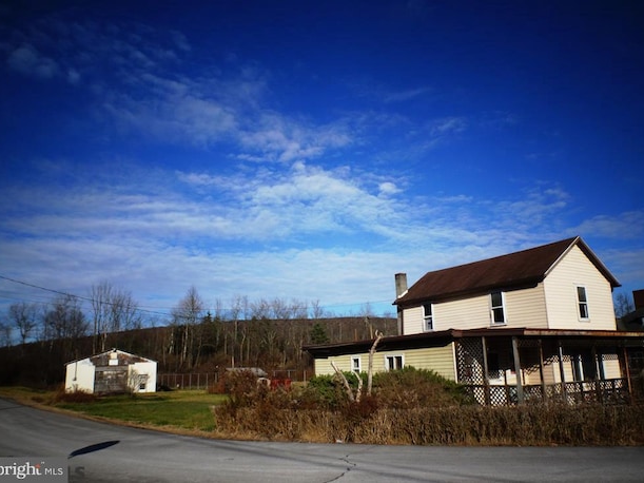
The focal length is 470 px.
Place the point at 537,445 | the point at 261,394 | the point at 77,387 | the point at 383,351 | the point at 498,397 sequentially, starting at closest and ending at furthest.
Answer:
the point at 537,445, the point at 261,394, the point at 498,397, the point at 383,351, the point at 77,387

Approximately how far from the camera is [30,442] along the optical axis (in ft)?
50.6

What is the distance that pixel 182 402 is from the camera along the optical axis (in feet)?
116

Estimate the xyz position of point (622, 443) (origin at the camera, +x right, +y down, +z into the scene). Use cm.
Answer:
(762, 512, 1177)

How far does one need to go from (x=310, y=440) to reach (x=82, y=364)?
1568 inches

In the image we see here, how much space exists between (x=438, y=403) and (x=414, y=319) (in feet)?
52.2

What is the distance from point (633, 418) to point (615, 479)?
16.5ft

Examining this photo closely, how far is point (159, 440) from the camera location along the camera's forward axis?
51.0ft

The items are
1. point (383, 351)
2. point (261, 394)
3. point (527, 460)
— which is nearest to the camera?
point (527, 460)

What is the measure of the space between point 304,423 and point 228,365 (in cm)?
5960

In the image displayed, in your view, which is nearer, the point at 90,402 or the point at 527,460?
the point at 527,460

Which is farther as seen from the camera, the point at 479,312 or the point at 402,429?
the point at 479,312

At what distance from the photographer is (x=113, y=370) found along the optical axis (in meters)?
47.7

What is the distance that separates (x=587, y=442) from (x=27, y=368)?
76400 mm

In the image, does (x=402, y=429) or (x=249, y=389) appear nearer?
(x=402, y=429)

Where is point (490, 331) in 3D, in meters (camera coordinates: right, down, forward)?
(7.53, 4.03, 20.78)

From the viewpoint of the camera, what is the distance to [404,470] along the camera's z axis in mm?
9263

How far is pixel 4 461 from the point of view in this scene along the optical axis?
11532mm

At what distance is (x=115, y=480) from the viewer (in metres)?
9.36

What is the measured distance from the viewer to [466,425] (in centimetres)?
1285

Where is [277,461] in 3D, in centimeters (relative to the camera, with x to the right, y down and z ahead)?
(-102, 510, 1085)

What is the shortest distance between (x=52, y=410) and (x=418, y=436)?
26.7 metres

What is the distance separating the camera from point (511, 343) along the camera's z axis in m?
22.6
